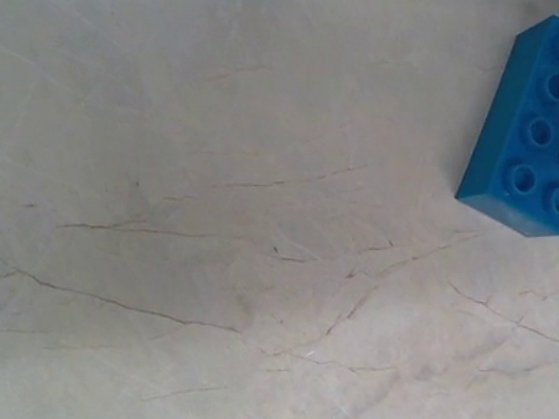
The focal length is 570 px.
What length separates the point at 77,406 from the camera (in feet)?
0.506

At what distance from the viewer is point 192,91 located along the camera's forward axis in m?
0.167

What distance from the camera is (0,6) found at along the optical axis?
15.8 centimetres

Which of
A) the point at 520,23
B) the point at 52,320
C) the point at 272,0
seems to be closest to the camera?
the point at 52,320

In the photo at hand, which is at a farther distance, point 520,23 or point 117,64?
point 520,23

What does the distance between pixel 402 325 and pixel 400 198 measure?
0.134 feet

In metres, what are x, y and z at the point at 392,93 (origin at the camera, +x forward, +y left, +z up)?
(0.182, -0.036, 0.037)

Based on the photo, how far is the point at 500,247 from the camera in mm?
187

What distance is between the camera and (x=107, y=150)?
0.161 meters

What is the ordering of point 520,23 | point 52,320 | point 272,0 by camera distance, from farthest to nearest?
point 520,23 > point 272,0 > point 52,320

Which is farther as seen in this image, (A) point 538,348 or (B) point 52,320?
(A) point 538,348

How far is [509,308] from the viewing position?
0.611 feet

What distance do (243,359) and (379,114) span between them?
0.086 meters

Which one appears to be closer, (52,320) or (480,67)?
(52,320)

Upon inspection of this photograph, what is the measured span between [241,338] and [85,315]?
43mm

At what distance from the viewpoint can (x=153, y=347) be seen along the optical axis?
0.160 meters

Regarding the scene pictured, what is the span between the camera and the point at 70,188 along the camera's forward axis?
6.22 inches

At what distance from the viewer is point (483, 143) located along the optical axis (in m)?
0.182

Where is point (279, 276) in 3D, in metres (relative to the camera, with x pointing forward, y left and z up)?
(0.169, 0.000, -0.020)

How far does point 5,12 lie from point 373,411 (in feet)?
0.502

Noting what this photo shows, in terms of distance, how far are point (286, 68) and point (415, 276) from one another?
76 millimetres

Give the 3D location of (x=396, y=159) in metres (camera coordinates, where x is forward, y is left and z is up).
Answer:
(0.180, -0.038, 0.016)
